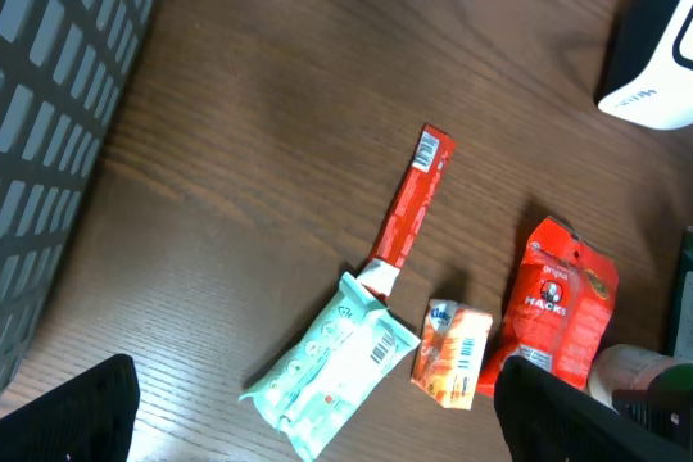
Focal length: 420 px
Longest side of the red stick pack located at [436, 146] — how long? Tell me briefly. -> Taking its longest dimension, the red stick pack located at [436, 146] measures about 5.8 in.
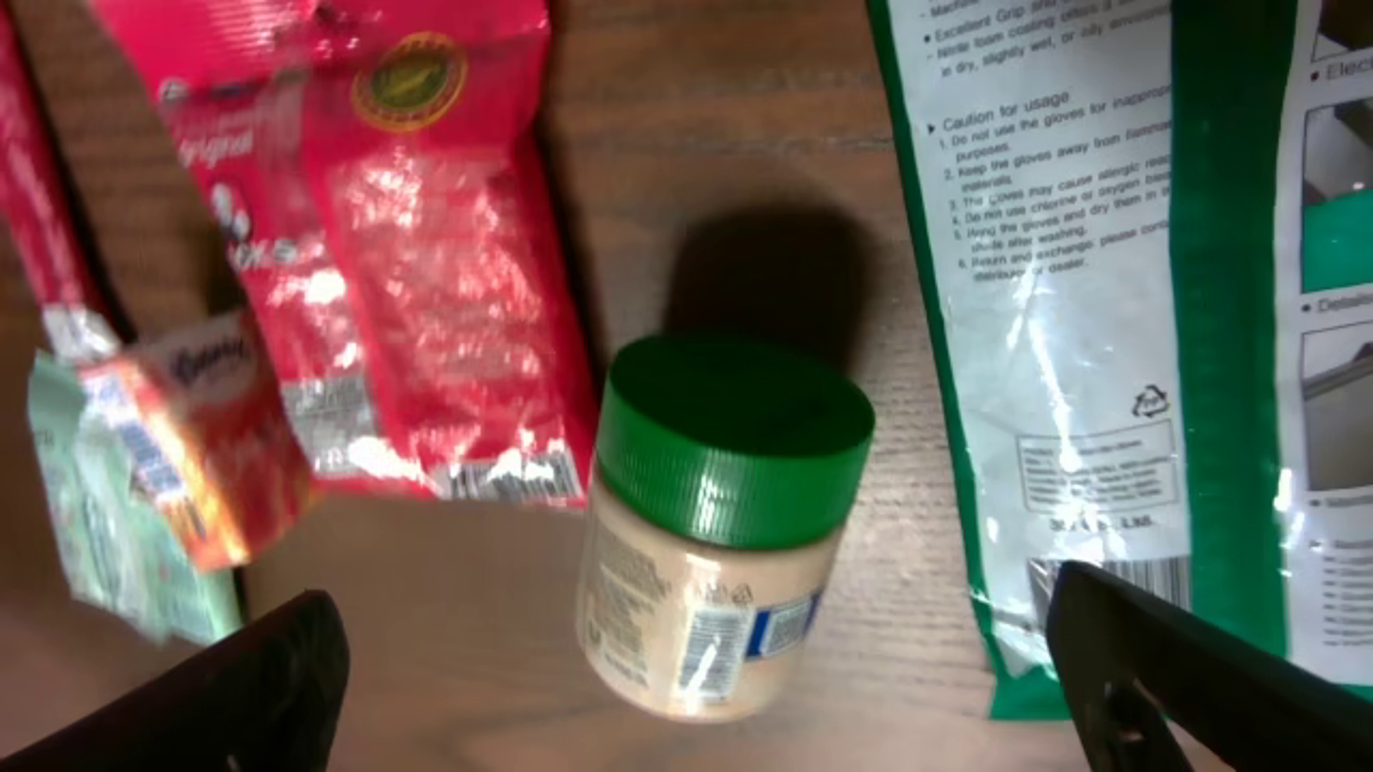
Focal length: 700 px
Longest side of the jar located at [736, 425] — how long? Tell me briefly. -> Taking its longest dimension, the jar located at [736, 425] measures about 3.8 in.
